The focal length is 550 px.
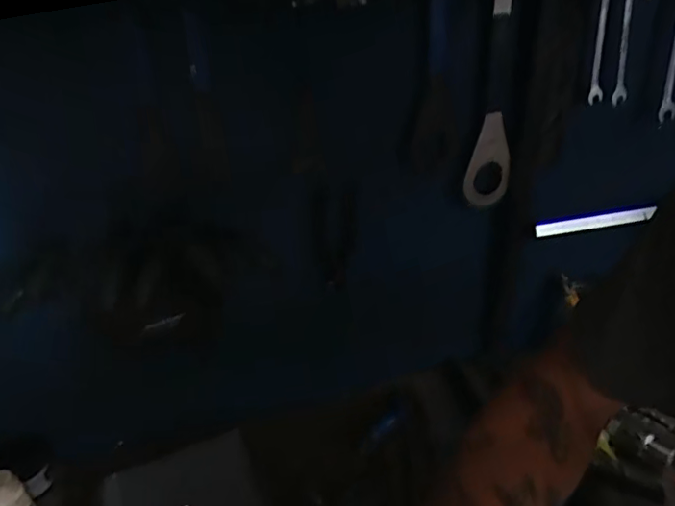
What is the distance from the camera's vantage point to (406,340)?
836 millimetres

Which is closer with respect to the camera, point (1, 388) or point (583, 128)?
point (1, 388)

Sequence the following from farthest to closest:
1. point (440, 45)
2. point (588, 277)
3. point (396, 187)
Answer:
point (588, 277), point (396, 187), point (440, 45)

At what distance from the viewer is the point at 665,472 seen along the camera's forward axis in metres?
0.67

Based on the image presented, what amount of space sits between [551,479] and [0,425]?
64.5 centimetres

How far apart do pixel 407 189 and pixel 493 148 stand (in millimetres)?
122

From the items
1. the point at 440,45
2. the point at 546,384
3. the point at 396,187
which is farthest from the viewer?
the point at 396,187

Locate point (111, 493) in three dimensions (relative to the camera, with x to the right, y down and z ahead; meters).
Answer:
(-0.283, 0.300, 0.688)

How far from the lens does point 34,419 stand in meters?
0.69

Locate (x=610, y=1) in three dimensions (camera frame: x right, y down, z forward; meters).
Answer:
(0.335, -0.310, 0.674)

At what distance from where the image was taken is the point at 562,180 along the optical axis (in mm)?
749

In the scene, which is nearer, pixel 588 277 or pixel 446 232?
pixel 446 232

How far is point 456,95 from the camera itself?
2.269 ft

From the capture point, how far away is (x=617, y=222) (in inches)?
31.56

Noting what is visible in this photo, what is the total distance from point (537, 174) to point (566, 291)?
223 mm

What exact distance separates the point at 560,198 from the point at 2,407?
2.516ft

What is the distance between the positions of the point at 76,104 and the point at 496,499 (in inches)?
19.66

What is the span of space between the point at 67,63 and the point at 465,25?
1.386 ft

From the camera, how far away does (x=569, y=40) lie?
678 mm

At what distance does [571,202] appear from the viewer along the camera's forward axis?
2.515 feet

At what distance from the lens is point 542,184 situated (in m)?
0.74

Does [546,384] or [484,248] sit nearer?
[546,384]

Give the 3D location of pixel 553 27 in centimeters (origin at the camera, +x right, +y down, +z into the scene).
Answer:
(26.3, -27.5, 66.8)
